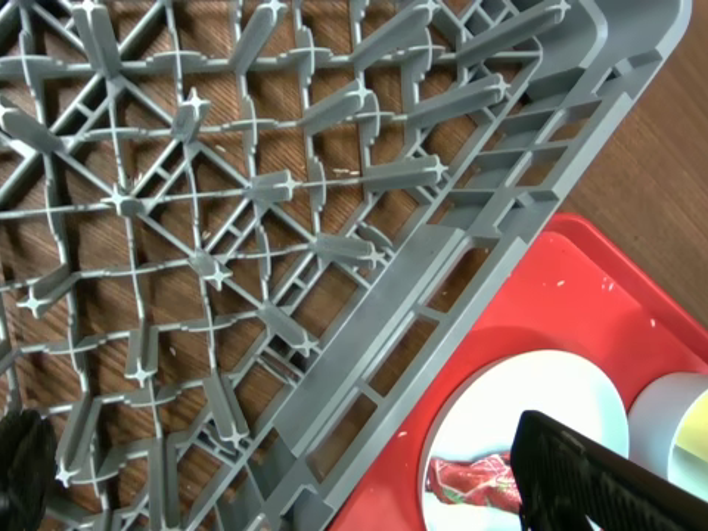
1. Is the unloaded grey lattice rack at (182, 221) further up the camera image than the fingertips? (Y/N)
Y.
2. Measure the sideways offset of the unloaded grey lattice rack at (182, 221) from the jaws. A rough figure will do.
Left by 6 cm.
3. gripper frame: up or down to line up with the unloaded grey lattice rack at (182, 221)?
Down.
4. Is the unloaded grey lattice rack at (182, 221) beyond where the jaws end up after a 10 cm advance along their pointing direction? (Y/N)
Y.
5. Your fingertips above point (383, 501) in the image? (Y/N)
Y.
